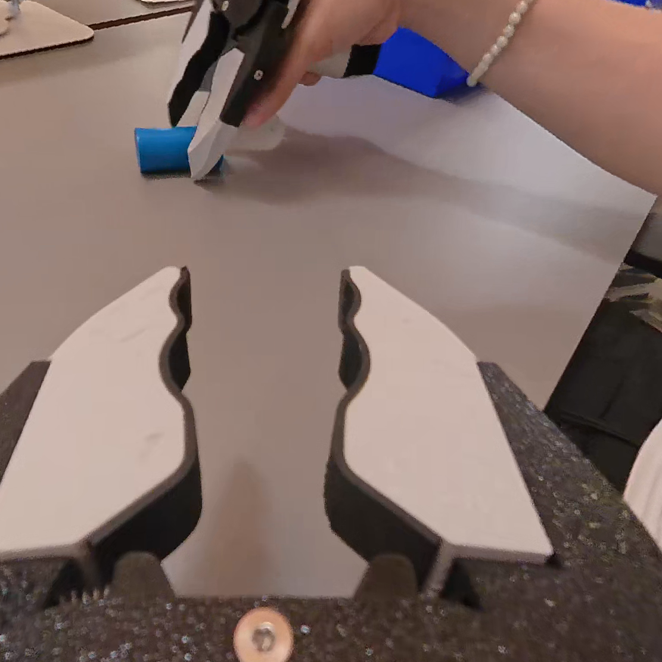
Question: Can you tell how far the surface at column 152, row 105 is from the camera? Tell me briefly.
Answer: 408 millimeters, roughly.

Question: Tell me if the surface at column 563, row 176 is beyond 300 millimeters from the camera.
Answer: Yes

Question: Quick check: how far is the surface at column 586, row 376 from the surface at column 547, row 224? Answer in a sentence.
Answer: I'd say 112 millimeters.

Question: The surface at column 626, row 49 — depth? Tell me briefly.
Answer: Approximately 277 millimeters.

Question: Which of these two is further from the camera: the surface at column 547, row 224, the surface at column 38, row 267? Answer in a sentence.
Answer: The surface at column 547, row 224 is further away.

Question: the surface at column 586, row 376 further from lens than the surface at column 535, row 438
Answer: Yes

